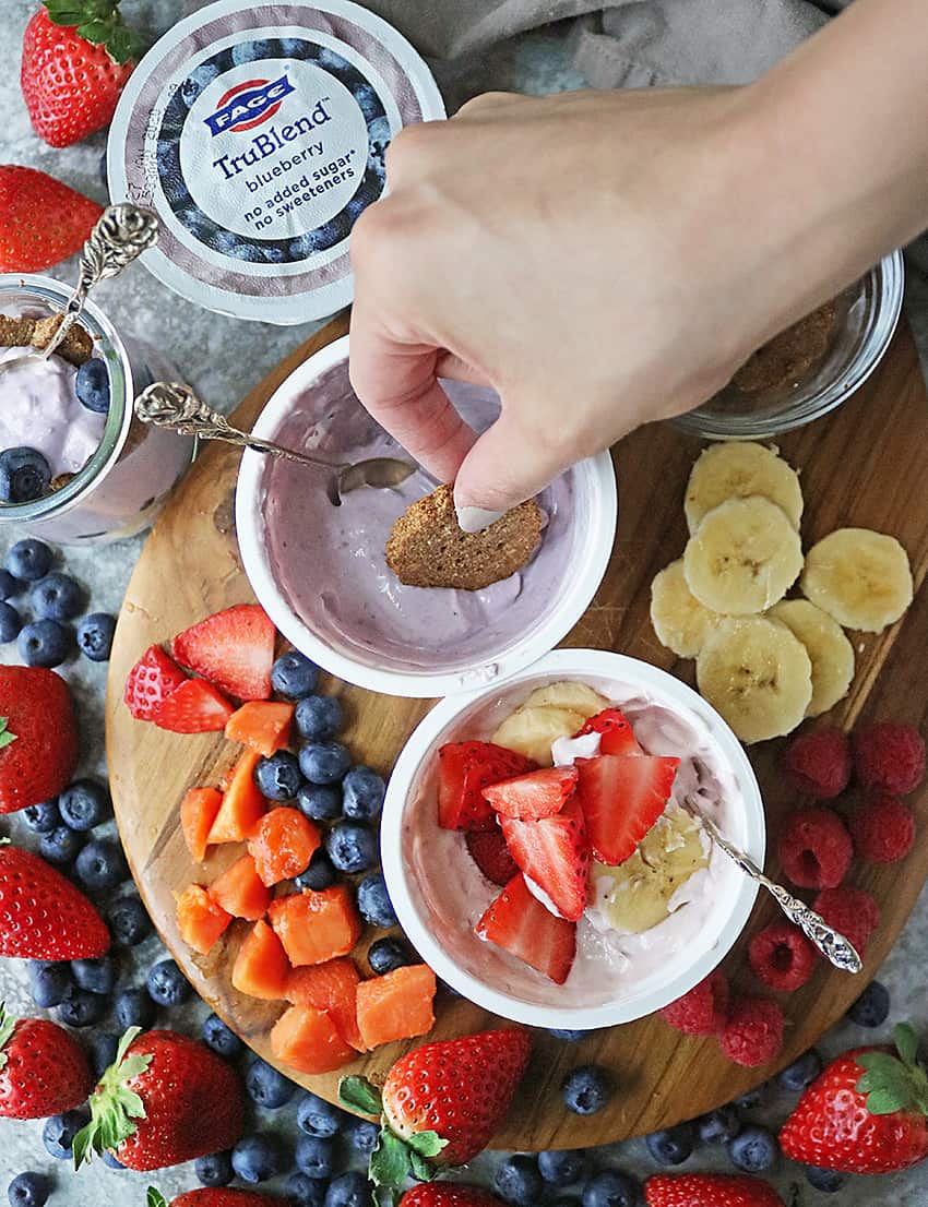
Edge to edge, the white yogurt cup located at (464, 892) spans 0.097 m.
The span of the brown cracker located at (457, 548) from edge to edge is 0.026 m.
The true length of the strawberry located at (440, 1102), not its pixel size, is 0.052 m.
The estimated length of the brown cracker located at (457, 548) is 0.039 m.
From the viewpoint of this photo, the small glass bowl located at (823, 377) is 0.512 m away.
